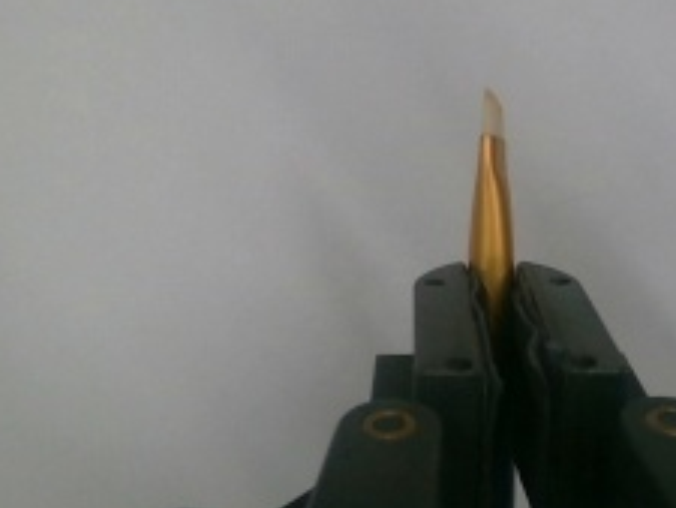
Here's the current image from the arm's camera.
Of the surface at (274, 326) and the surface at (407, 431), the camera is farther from the surface at (274, 326).
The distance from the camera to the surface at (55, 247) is 15 centimetres.
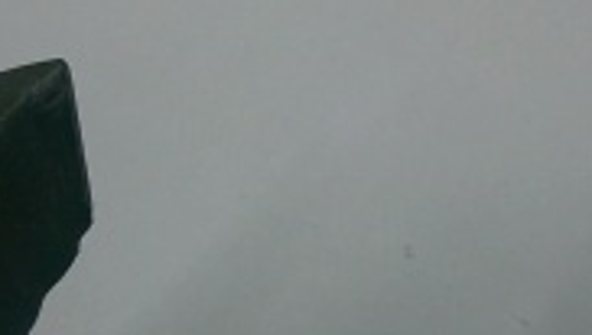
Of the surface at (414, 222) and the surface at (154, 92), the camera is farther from the surface at (154, 92).
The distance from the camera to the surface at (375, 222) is 18 centimetres.
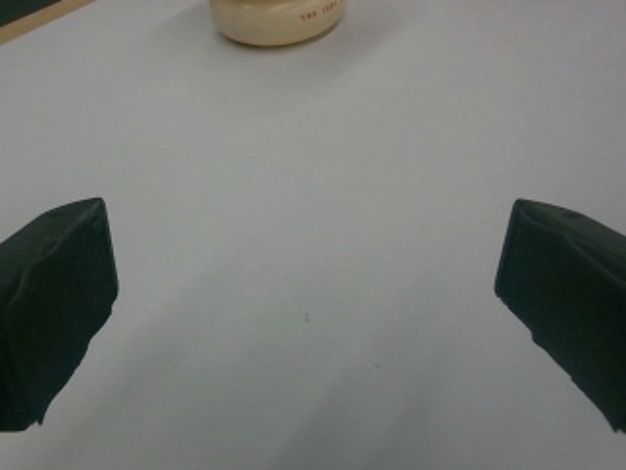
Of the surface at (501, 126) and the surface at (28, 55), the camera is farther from the surface at (28, 55).
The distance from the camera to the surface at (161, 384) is 15 centimetres.
